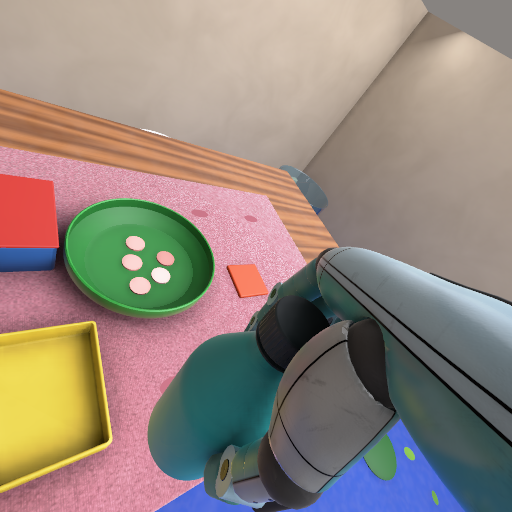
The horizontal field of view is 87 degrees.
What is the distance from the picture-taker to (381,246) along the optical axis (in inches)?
96.97

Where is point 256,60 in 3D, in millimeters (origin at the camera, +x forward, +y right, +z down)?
(1936, 4, -1405)

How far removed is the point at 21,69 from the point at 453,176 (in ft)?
9.43

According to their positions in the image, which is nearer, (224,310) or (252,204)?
(224,310)

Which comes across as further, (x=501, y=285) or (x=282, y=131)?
(x=282, y=131)

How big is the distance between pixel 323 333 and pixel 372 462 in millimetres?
1817

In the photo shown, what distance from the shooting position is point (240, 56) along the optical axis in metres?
1.87

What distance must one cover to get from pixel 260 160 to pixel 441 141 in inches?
60.78

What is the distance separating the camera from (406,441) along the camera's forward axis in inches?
65.84

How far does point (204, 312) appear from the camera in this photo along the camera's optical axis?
53.1 cm

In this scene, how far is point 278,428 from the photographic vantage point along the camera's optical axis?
93mm

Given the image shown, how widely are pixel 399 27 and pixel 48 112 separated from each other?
8.882 feet

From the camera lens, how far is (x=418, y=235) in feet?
7.32

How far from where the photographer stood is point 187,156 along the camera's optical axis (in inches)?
33.82

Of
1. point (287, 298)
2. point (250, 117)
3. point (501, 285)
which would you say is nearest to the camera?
point (287, 298)

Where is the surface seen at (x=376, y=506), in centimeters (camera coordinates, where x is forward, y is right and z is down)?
(131.1, 58.6, 121.9)

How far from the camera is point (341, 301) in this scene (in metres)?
0.10

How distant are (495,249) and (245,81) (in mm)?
2159

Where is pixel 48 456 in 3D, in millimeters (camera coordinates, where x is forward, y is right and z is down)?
(304, -234, 226)

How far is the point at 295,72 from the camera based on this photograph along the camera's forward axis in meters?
2.13

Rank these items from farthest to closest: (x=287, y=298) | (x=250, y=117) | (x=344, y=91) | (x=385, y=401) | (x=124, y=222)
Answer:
(x=344, y=91) > (x=250, y=117) > (x=124, y=222) > (x=287, y=298) > (x=385, y=401)

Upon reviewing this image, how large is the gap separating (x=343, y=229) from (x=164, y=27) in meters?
2.14
